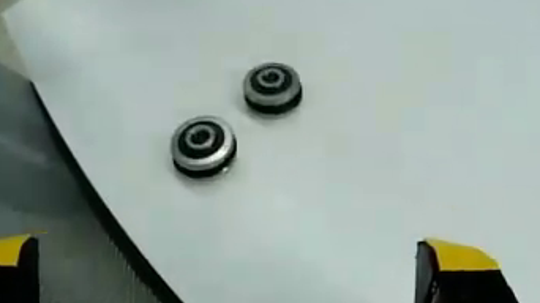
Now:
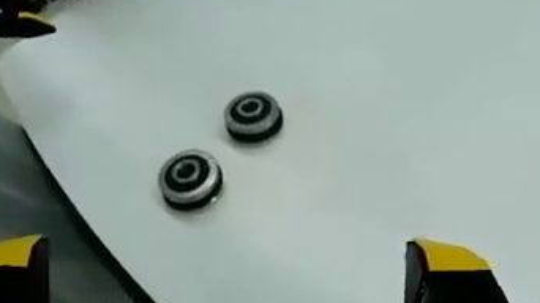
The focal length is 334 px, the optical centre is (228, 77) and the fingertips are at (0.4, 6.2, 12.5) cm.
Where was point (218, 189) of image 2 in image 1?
[231, 159]
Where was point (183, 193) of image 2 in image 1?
[195, 160]
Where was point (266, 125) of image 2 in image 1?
[285, 98]
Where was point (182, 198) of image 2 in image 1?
[193, 165]
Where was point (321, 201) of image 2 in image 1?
[336, 181]
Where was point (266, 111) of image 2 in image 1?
[286, 83]
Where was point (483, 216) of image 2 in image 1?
[493, 216]
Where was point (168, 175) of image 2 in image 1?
[181, 140]
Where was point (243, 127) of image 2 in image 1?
[262, 97]
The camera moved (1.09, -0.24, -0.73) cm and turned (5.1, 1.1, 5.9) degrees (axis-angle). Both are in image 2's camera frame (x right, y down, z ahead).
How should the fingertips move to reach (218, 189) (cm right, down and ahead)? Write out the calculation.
Match in image 1: (231, 159)
Lens distortion: small
Without the rotation = (231, 159) rotated by (-5.1, -1.1, -5.9) degrees = (235, 191)
Parallax in x = 235 − 218 = 17 px
Pixels from centre = 235 − 228 = 7 px
Depth = (focal length × move right − pixels from centre × move ahead) / parallax = (334 × 1.09 − 7 × (-0.73)) / 17 = (364.06 − (-5.11)) / 17 = 369.17 / 17 = 21.7 cm
Right of the camera ≈ -0.7 cm
Down from the camera ≈ 7.6 cm
From the fingertips = (right, down, depth) − fingertips = (-0.7, 7.6, 21.7) − (0.4, 6.2, 12.5) = (-1.1, 1.4, 9.2) cm
Between the fingers? no
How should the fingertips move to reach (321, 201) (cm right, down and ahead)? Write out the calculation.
Match in image 1: (336, 181)
Lens distortion: too large to triangulate
Depth by eye ≈ 19.5 cm
Right of the camera ≈ 5.8 cm
Down from the camera ≈ 7.8 cm
From the fingertips = (right, down, depth) − fingertips = (5.8, 7.8, 19.5) − (0.4, 6.2, 12.5) = (5.4, 1.6, 7.0) cm
Between the fingers? no
